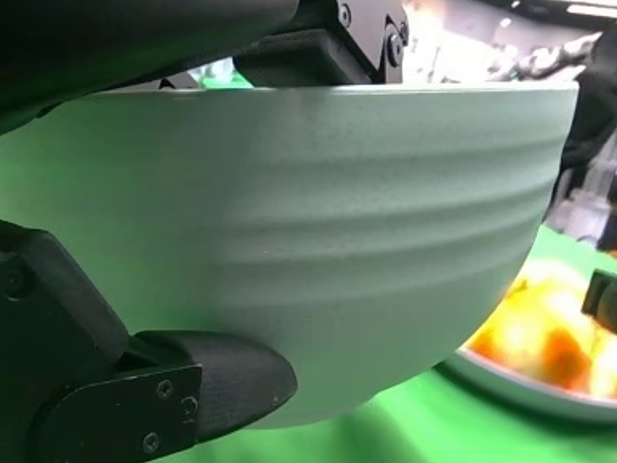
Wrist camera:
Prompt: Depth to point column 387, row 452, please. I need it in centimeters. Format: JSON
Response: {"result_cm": 33.0}

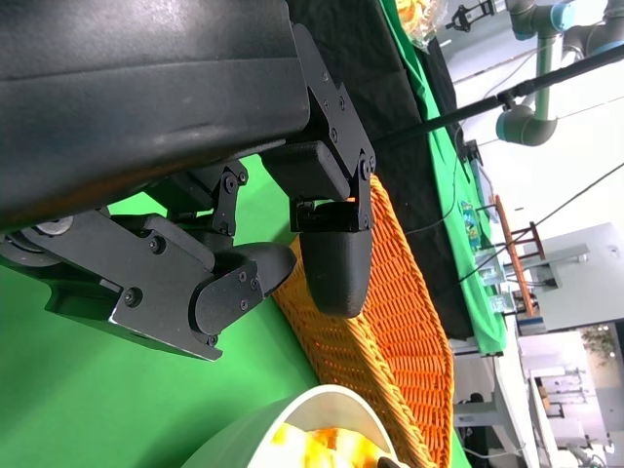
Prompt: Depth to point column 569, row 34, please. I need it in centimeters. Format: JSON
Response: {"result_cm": 149.4}

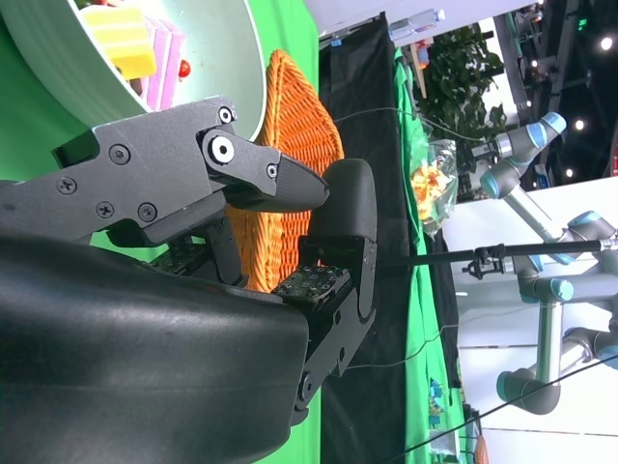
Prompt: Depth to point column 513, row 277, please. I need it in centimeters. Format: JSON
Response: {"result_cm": 154.0}

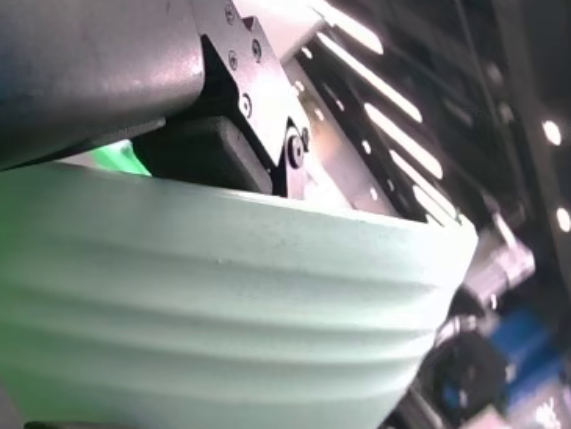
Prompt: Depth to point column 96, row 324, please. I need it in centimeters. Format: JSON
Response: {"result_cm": 12.6}

